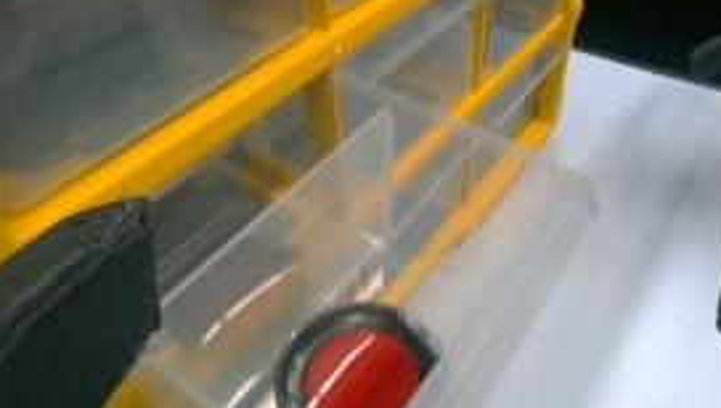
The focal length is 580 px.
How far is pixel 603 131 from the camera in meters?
0.487

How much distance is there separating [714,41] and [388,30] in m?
0.280

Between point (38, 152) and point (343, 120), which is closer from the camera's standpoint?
point (38, 152)

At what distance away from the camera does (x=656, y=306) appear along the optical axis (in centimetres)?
36.2

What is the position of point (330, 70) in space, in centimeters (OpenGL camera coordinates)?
(-1.1, 4.9, -20.7)

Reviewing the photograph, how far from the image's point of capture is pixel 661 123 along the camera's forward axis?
1.606 feet

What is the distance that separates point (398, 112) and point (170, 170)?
0.079 metres

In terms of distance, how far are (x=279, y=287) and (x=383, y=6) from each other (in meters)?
0.112

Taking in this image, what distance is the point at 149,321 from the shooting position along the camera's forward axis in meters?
0.086

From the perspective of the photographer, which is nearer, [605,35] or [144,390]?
[144,390]

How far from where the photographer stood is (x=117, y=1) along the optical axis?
0.474ft

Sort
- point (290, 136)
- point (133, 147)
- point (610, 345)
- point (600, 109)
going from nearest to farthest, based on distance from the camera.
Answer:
point (133, 147), point (290, 136), point (610, 345), point (600, 109)

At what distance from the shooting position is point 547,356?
0.344 m

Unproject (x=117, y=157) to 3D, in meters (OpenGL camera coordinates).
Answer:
(-0.067, 0.013, -0.161)

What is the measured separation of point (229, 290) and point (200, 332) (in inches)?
0.58

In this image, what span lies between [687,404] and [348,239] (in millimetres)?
235

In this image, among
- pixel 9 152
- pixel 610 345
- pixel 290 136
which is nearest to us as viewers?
pixel 9 152

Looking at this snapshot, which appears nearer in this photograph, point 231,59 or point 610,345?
point 231,59

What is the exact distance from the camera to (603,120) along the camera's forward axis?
1.628 ft

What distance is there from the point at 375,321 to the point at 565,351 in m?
0.178

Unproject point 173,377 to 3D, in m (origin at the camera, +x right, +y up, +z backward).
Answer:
(-0.048, -0.045, -0.153)

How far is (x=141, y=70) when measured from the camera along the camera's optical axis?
15.7cm

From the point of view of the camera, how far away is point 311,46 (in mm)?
198
